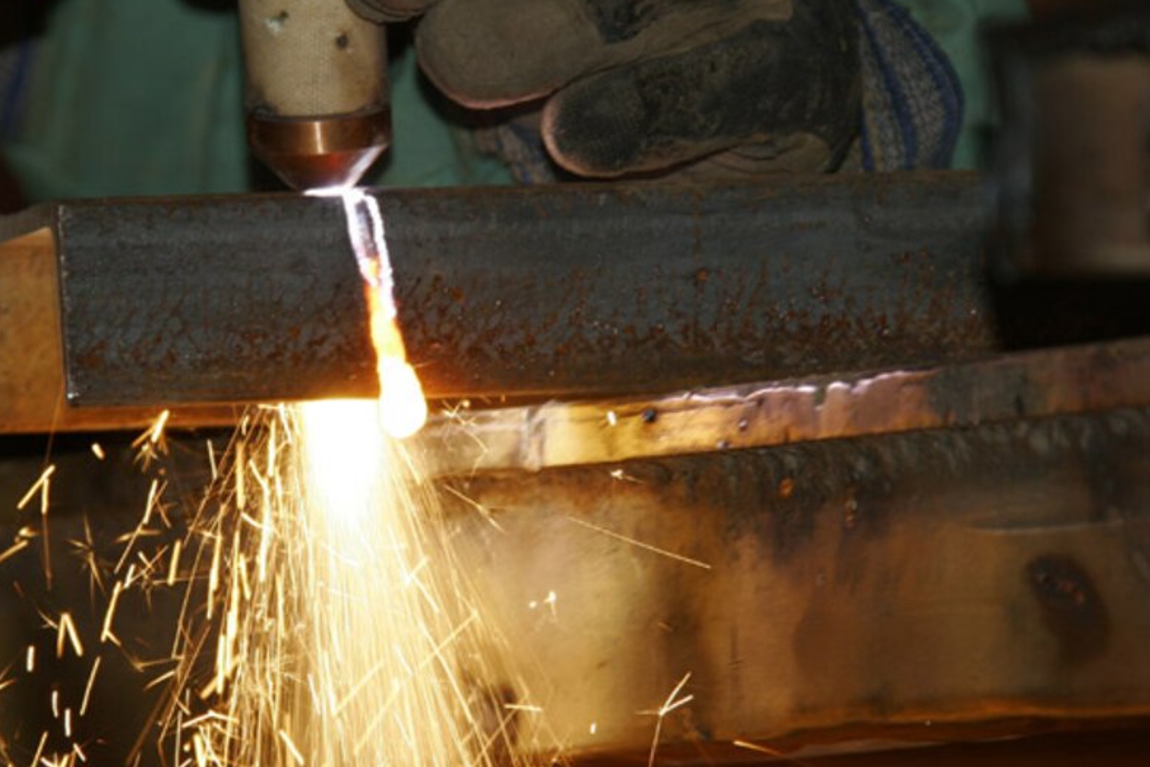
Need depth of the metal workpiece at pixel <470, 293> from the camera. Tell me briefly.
Close to 81.6 cm.

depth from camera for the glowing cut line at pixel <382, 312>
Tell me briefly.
Close to 80.5 cm.

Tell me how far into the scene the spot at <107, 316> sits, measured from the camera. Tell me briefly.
78.2 cm.

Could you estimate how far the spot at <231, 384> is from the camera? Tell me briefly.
About 79.4 cm.

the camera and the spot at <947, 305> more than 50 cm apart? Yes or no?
yes

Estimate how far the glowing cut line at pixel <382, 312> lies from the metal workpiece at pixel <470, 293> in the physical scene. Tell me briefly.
2.6 cm or so.

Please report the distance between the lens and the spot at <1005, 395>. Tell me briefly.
It's about 79.7 cm away.

